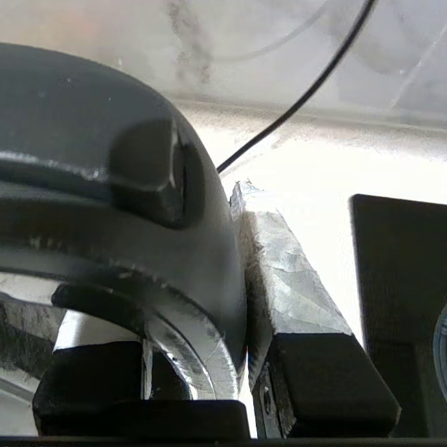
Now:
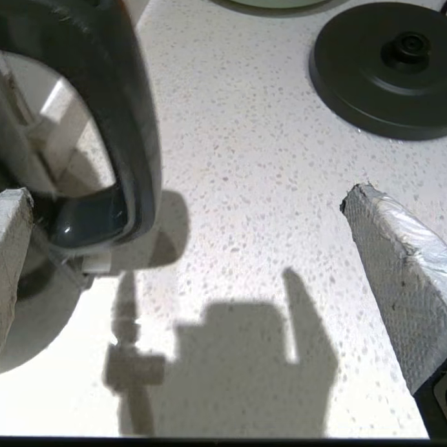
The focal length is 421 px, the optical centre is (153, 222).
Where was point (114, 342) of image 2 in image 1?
out of view
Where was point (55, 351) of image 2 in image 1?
out of view
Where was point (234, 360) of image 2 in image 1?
out of view
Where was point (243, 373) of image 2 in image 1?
out of view
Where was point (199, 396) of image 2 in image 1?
out of view
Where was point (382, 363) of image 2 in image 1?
out of view
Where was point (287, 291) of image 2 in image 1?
out of view
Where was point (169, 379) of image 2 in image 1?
out of view
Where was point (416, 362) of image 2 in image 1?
on the gripper
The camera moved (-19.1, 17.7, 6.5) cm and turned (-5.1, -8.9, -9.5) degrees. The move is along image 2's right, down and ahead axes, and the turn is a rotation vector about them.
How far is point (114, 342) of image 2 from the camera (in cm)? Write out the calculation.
Same point in image 1: out of view, so can't triangulate
Depth ≈ 27.0 cm
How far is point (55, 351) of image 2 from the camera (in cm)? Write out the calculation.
Same point in image 1: out of view, so can't triangulate
Depth ≈ 26.9 cm
